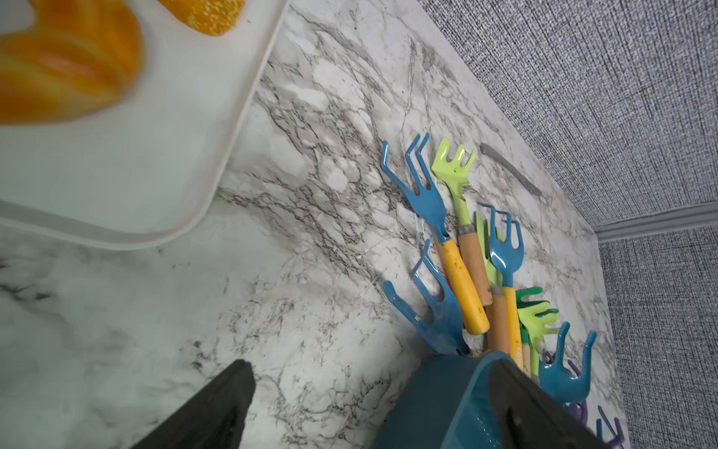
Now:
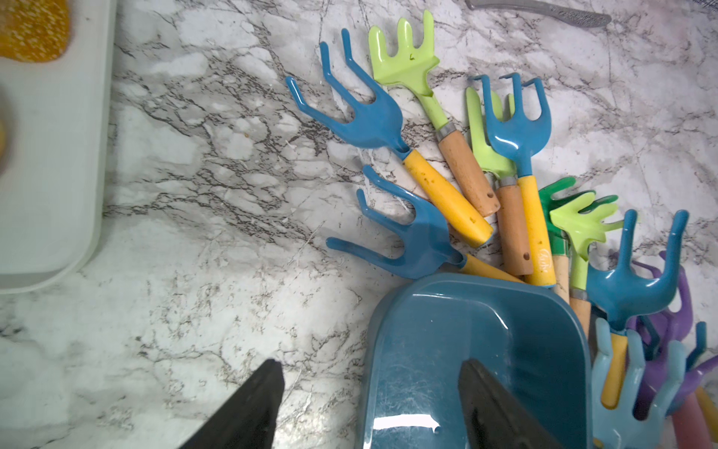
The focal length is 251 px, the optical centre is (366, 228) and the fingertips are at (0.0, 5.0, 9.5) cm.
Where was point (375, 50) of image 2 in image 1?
[439, 153]
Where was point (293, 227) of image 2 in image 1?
[364, 265]
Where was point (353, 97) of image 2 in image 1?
[418, 178]
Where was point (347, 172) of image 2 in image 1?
[407, 233]
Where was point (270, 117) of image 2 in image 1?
[363, 166]
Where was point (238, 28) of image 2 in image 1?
[353, 91]
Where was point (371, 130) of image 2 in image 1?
[427, 207]
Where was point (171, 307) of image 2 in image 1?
[243, 314]
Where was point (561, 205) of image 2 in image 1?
[525, 306]
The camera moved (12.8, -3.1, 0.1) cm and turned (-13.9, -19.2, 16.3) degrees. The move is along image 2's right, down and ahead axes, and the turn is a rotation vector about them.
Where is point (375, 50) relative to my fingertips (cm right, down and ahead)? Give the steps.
Same point in image 1: (439, 153)
Lens distortion: small
Corrected for the turn = (439, 153) rotated by (13.9, 19.2, -16.3) degrees = (518, 21)
Disparity in x = 518 - 375 = 143 px
Pixels from centre = 518 - 366 = 152 px
Depth = (focal length * move right - pixels from centre * move ahead) / disparity = (251 * 12.8 - 152 * 0.1) / 143 = (3212.8 - 15.2) / 143 = 3197.6 / 143 = 22.4 cm
Right of the camera ~ 0.8 cm
Down from the camera ~ -14.9 cm
From the fingertips = (right, down, depth) - fingertips = (0.8, -14.9, 22.4) - (0.0, 5.0, 9.5) = (0.8, -19.9, 12.9) cm
Would closing now pinch that exact spot? no
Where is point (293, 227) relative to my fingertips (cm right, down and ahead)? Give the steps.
Same point in image 1: (364, 265)
Lens distortion: small
Corrected for the turn = (364, 265) rotated by (13.9, 19.2, -16.3) degrees = (453, 191)
Disparity in x = 453 - 293 = 160 px
Pixels from centre = 453 - 366 = 87 px
Depth = (focal length * move right - pixels from centre * move ahead) / disparity = (251 * 12.8 - 87 * 0.1) / 160 = (3212.8 - 8.7) / 160 = 3204.1 / 160 = 20.0 cm
Right of the camera = (x - centre x) * depth / focal length = (293 - 366) * 20.0 / 251 = -5.8 cm
Down from the camera = (y - centre y) * depth / focal length = (227 - 228) * 20.0 / 251 = -0.1 cm
From the fingertips = (right, down, depth) - fingertips = (-5.8, -0.1, 20.0) - (0.0, 5.0, 9.5) = (-5.8, -5.1, 10.5) cm
Would closing now pinch that exact spot? no
